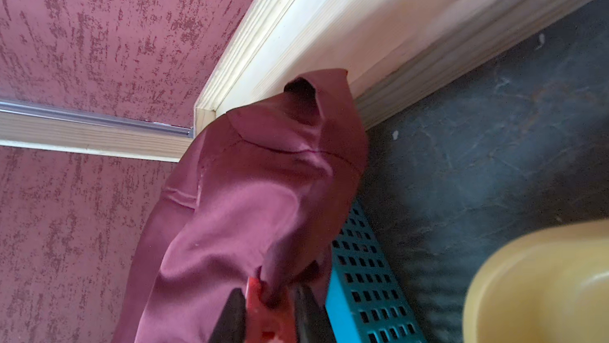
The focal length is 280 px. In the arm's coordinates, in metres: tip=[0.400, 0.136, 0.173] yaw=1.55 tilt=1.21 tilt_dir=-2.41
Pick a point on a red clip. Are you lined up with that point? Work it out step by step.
Red clip: at (270, 329)
Spot straight below the gripper: (499, 275)
Gap right in the picture ≈ 0.016 m (measured parallel to the ground, though from here the point appears left of the landing spot)
Gap up in the picture ≈ -0.002 m
Picture right, in the arm's axes = (cos(yaw), sin(yaw)) = (cos(1.55), sin(1.55)) = (0.021, 1.000)
Picture up, in the arm's axes = (-sin(yaw), cos(yaw)) = (-1.000, 0.021)
Move = gap right × picture right + gap up × picture up = 0.016 × (0.021, 1.000) + (-0.002) × (-1.000, 0.021) = (0.002, 0.016) m
New position = tip + move = (0.400, 0.136) + (0.002, 0.016) = (0.402, 0.152) m
Distance to move = √(0.002² + 0.016²) = 0.016 m
Lined up (within 0.02 m)? 0.016 < 0.02, so yes
